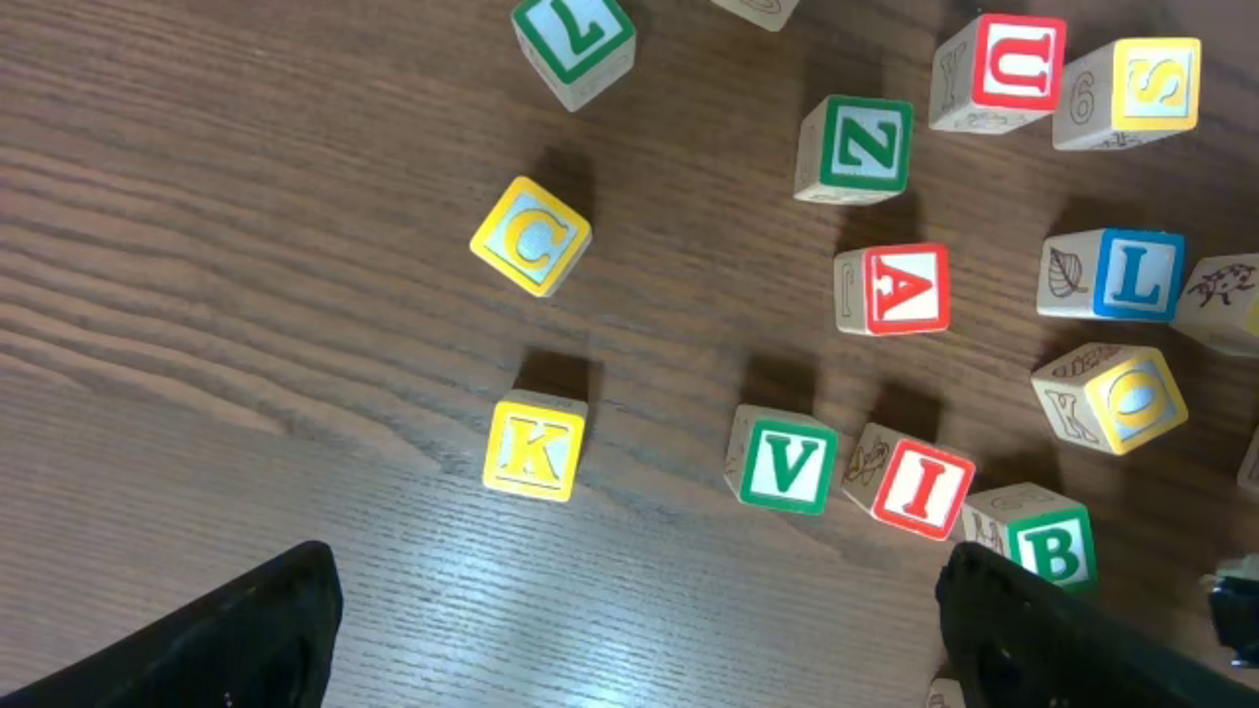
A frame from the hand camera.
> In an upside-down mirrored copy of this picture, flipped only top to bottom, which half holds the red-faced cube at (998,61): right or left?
right
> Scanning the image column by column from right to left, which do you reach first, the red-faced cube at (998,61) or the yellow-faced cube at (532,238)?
the red-faced cube
